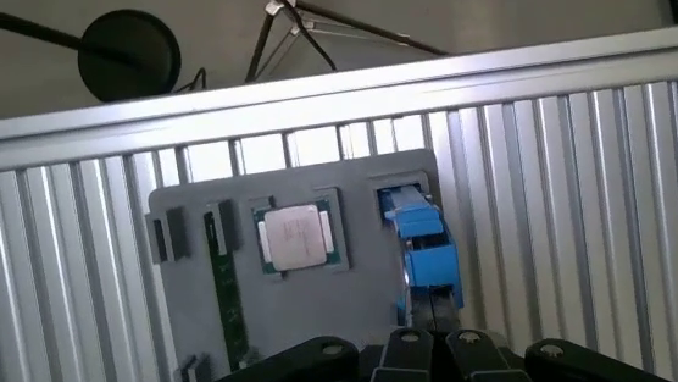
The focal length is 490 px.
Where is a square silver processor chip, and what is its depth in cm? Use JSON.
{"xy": [294, 227], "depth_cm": 34.1}
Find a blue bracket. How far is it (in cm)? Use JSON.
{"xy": [418, 223], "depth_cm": 19.9}
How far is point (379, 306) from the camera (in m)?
0.349
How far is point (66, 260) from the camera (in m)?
0.354
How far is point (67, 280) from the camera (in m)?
0.352
